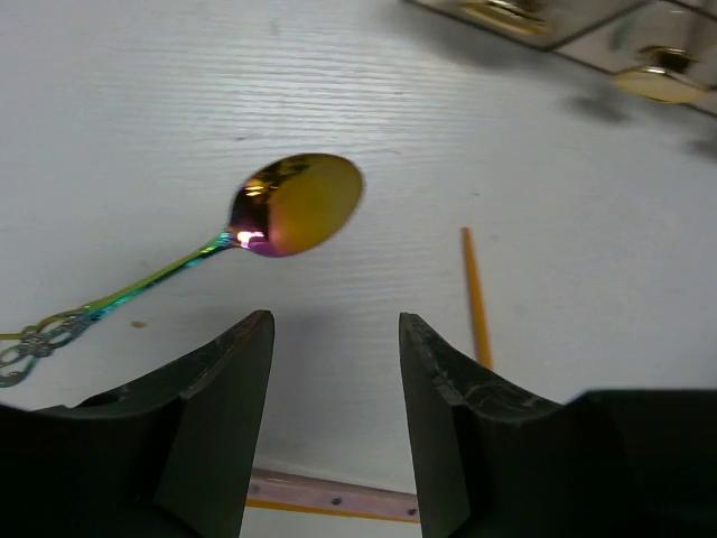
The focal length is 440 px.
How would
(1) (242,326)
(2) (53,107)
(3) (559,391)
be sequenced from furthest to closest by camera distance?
(3) (559,391) → (2) (53,107) → (1) (242,326)

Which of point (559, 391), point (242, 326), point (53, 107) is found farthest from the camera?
point (559, 391)

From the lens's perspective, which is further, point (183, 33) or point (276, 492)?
point (276, 492)

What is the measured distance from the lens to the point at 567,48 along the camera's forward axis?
211 millimetres

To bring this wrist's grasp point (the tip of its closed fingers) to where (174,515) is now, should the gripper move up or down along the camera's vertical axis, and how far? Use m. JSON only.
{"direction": "down", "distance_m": 0.024}

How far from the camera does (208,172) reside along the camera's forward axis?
0.670 feet

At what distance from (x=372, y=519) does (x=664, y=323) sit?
0.21 m

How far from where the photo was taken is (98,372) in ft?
0.70

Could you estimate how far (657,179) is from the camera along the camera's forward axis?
0.24 meters

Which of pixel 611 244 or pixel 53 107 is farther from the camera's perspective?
pixel 611 244

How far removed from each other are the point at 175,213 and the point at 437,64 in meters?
0.14

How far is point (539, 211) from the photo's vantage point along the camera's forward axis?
0.775 ft

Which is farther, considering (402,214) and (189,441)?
(402,214)

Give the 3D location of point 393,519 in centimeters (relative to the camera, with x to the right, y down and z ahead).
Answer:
(2.5, 14.4, 25.5)

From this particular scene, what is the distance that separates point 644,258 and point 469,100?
140 millimetres

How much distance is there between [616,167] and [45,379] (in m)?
0.31

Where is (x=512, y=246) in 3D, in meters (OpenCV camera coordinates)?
(0.088, -0.015, 0.237)

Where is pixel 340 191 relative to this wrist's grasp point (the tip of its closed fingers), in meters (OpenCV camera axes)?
(0.001, -0.052, 0.042)

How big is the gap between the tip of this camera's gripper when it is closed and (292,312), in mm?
78

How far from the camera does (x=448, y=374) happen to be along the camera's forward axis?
0.295 feet

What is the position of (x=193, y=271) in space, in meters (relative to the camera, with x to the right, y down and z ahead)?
(-0.075, -0.001, 0.211)

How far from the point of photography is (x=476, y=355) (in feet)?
0.81

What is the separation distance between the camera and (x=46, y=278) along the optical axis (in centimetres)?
20.1

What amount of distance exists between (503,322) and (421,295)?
0.05 m

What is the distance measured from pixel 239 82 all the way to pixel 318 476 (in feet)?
0.68

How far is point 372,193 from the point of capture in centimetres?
21.9

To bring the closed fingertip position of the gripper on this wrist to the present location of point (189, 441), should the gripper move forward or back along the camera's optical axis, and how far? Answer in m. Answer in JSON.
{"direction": "back", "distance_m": 0.073}
